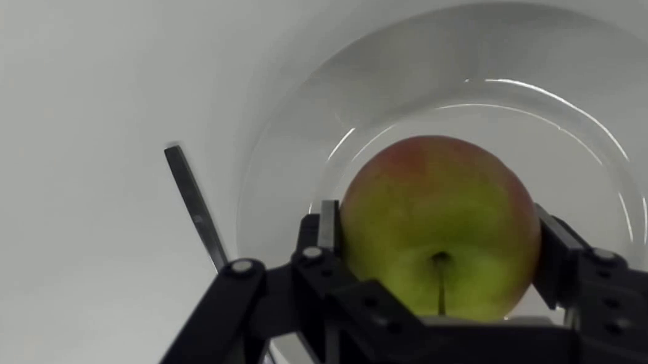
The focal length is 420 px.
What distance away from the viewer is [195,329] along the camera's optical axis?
94 millimetres

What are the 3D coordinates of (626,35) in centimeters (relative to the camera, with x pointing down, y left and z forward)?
(-6.4, -13.1, 17.6)

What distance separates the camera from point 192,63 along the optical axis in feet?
0.802

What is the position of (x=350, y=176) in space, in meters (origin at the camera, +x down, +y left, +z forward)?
(-0.003, -0.015, 0.235)

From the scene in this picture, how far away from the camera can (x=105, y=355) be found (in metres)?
0.327

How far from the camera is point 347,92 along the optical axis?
214mm

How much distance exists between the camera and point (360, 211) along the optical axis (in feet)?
0.459

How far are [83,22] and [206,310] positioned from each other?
8.81 inches

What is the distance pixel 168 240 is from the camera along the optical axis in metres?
0.284

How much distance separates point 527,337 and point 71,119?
0.922ft

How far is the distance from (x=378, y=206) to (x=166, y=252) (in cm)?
19.8

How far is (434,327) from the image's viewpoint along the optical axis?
0.088 meters

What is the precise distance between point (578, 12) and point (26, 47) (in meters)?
0.310

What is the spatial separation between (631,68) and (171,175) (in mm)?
252

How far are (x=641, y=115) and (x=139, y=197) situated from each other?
0.283 meters

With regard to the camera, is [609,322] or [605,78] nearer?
[609,322]

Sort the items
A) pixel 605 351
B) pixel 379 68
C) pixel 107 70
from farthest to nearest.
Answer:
pixel 107 70, pixel 379 68, pixel 605 351

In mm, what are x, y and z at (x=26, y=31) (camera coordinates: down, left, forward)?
(-90, 177, 259)

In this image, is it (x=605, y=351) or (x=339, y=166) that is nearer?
(x=605, y=351)

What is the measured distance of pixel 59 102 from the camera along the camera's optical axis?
26.9cm

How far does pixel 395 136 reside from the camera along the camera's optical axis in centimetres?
22.5

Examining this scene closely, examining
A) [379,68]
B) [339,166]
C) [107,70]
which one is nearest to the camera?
[379,68]

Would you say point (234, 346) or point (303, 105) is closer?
point (234, 346)
